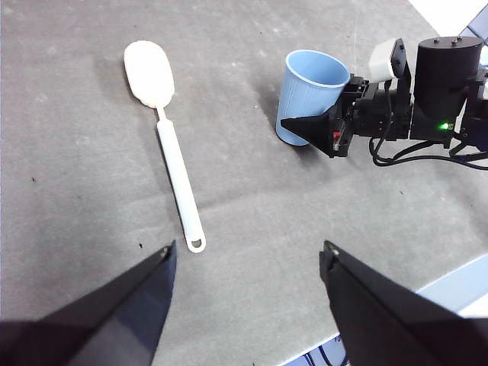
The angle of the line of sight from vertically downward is 39°.
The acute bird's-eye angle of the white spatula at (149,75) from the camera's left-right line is 67°.
